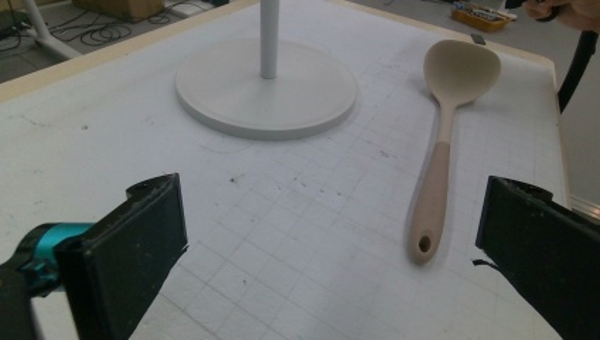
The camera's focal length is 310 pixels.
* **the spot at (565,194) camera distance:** 28.6cm.
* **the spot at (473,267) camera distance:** 22.0cm.
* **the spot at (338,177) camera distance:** 27.1cm.
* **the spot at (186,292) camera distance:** 18.7cm.
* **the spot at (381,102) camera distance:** 36.9cm.
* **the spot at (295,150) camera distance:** 29.1cm.
